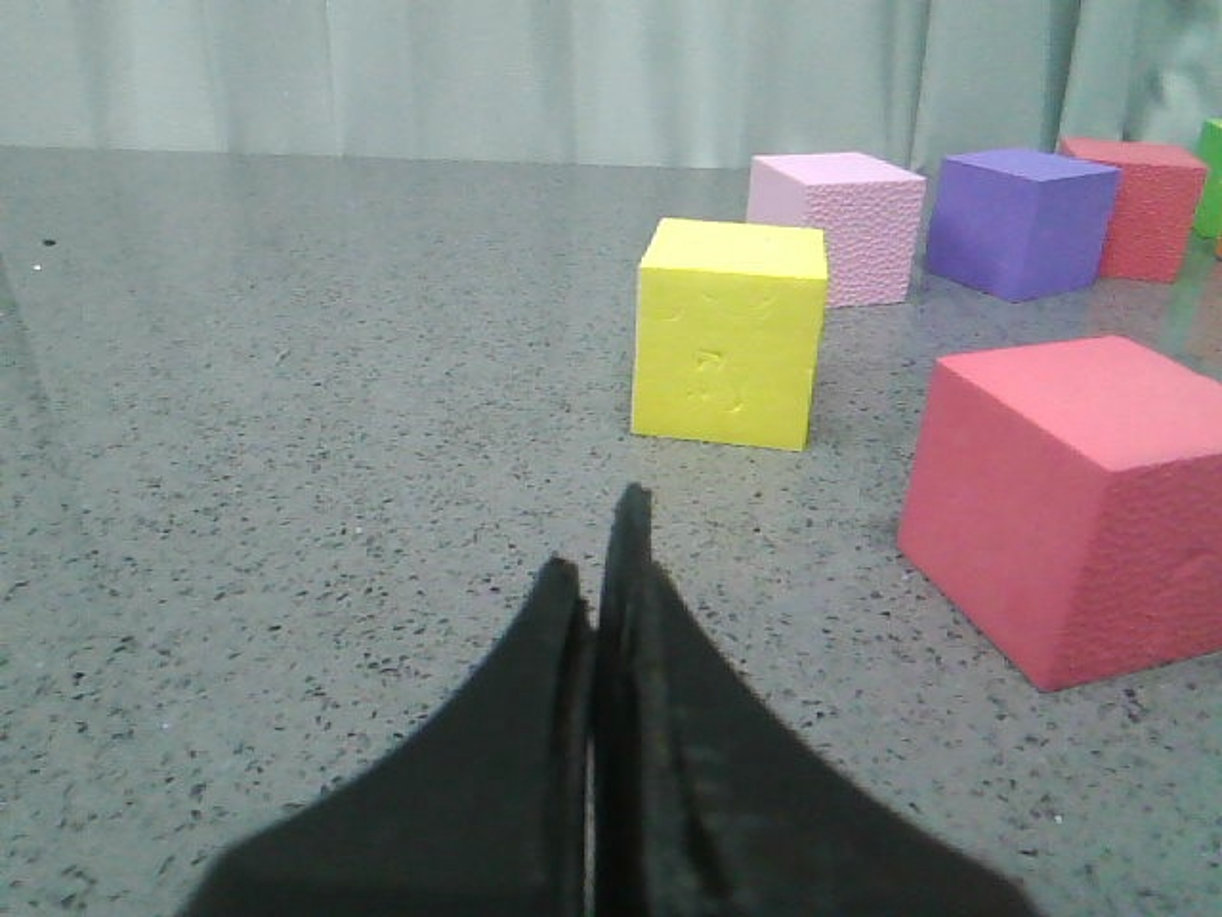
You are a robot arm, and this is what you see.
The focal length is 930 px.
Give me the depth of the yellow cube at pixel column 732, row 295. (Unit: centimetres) 29.8cm
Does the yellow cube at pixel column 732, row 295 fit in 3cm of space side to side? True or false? false
